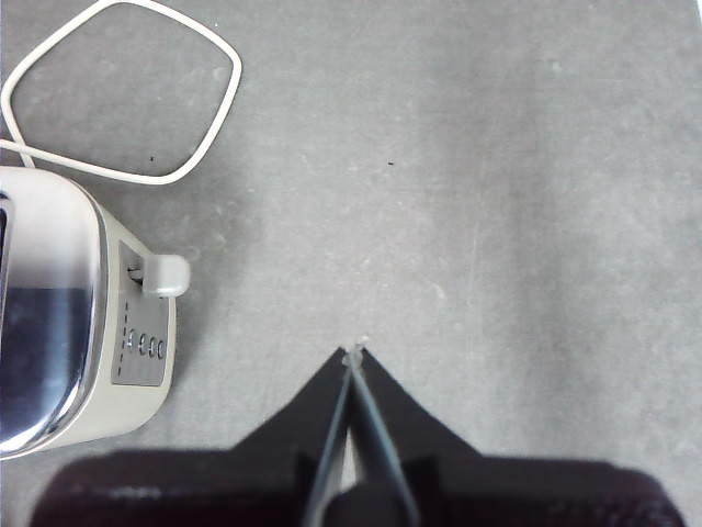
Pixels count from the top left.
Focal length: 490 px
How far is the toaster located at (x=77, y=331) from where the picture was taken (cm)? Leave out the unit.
24.9
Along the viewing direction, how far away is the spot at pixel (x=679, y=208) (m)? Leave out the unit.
0.511
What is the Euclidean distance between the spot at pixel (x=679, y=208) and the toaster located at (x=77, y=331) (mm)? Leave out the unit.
545
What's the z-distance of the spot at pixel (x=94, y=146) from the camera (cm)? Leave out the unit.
46.0
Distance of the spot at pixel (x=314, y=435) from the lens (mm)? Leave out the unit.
84
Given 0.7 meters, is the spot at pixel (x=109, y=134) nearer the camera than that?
yes
